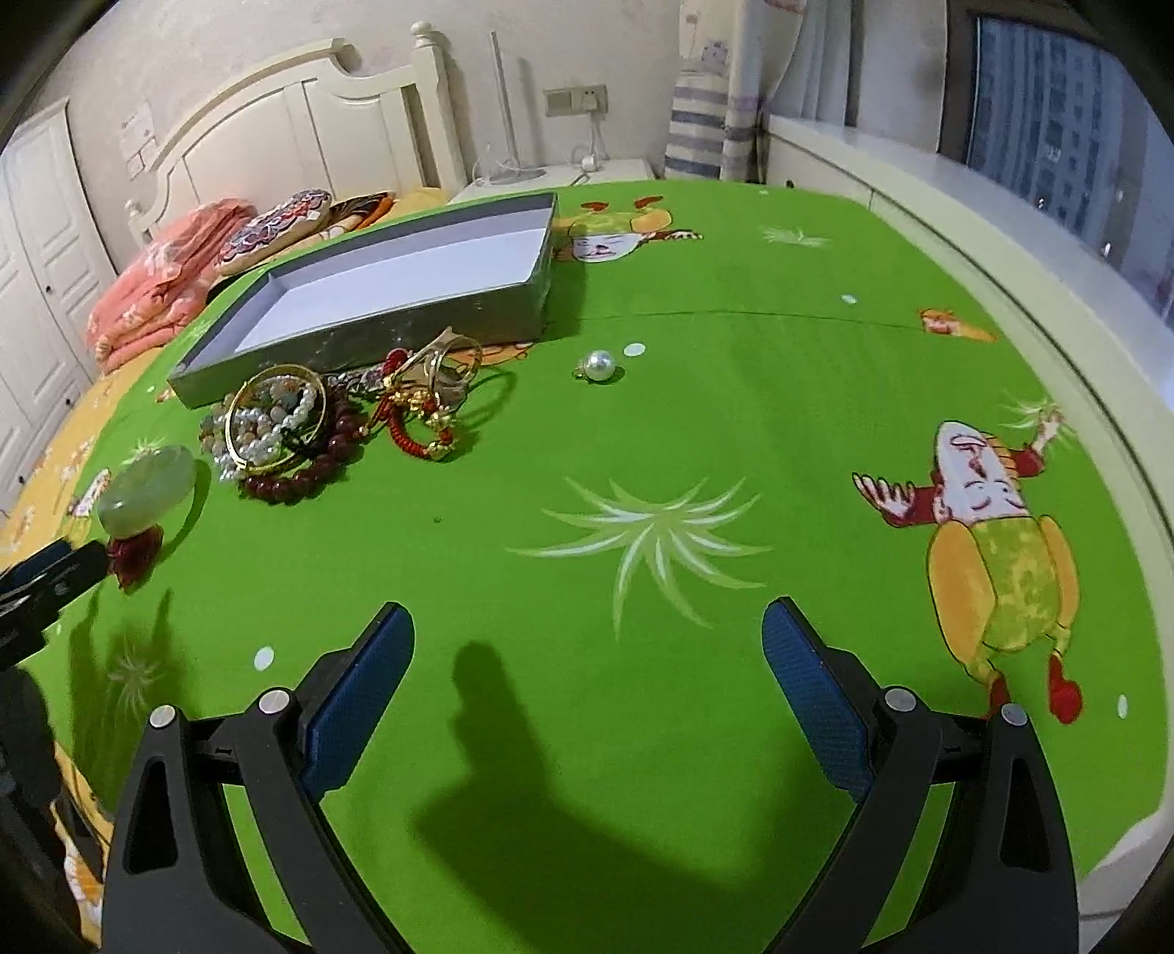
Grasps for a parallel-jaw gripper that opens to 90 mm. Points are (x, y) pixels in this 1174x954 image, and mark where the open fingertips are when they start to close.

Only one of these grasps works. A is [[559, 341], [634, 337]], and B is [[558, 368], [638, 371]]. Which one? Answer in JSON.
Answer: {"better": "B", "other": "misses"}

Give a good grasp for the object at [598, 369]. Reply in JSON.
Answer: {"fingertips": [[535, 387], [657, 356]]}

